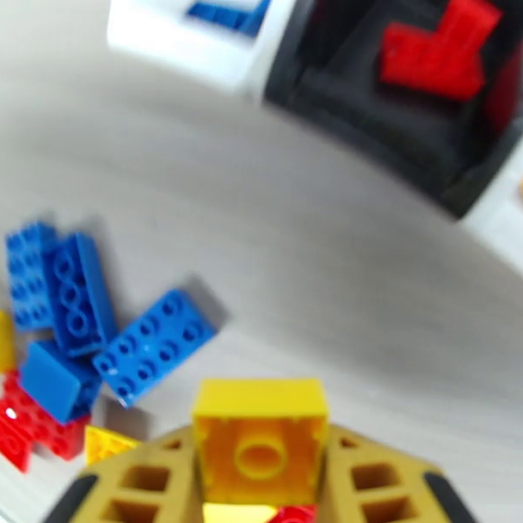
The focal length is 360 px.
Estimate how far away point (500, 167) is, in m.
0.132
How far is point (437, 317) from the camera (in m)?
0.180
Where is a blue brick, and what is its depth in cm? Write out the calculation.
Location: (166, 335)
Edge pixels: (132, 323), (172, 370)
Span in the image = √((172 − 132)² + (370 − 323)²) = 62 px
Real span ≈ 3.1 cm
Depth = focal length × real span ÷ span in the image = 360 × 3.1 ÷ 62 = 18.0 cm
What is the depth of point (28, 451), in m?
0.165
